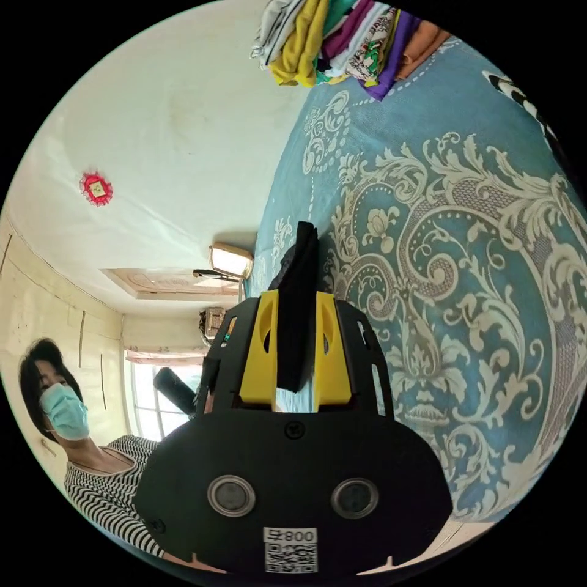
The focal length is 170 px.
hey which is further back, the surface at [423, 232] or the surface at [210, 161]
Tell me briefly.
Farther: the surface at [210, 161]
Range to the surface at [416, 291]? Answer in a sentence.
It's 12.8 centimetres away.
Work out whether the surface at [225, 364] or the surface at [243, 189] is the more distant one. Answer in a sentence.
It's the surface at [243, 189].
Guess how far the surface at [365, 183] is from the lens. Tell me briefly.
Depth: 17.9 centimetres.
